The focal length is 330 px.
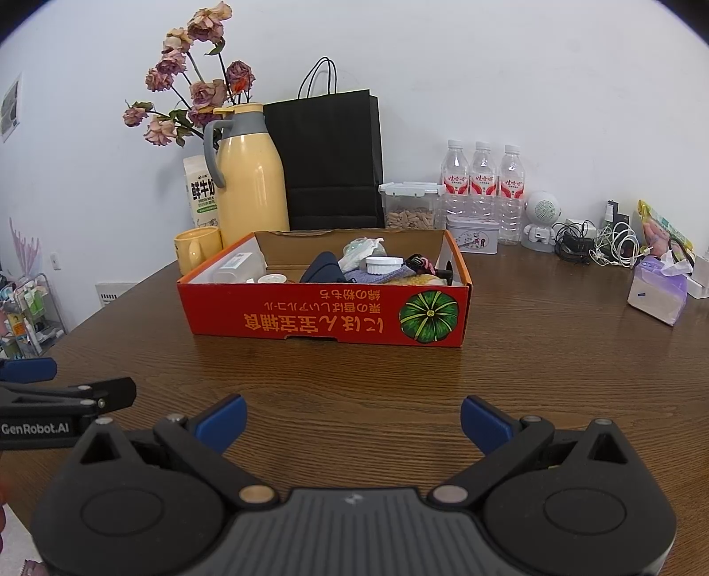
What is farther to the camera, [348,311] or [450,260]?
[450,260]

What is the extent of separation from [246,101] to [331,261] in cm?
47.1

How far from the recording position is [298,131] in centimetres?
61.0

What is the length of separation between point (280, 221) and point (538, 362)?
51.1 centimetres

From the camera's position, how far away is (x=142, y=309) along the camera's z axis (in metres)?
0.468

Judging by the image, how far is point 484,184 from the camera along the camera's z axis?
24.66 inches

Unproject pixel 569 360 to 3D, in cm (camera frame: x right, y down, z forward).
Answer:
(23.2, 4.4, 30.2)

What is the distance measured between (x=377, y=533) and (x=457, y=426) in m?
0.218

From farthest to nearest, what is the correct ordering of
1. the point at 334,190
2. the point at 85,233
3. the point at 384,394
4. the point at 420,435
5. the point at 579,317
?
1. the point at 85,233
2. the point at 334,190
3. the point at 579,317
4. the point at 384,394
5. the point at 420,435

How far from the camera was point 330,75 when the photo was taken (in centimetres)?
61.4

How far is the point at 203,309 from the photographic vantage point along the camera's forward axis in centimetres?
36.1

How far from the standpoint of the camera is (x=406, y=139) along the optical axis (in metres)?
0.663

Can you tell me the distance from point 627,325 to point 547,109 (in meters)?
0.525

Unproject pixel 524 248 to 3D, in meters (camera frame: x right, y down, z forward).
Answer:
(0.379, -0.160, 0.657)

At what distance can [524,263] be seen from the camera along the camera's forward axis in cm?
56.7

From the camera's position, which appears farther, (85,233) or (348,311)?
(85,233)

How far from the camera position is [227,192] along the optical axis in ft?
1.777
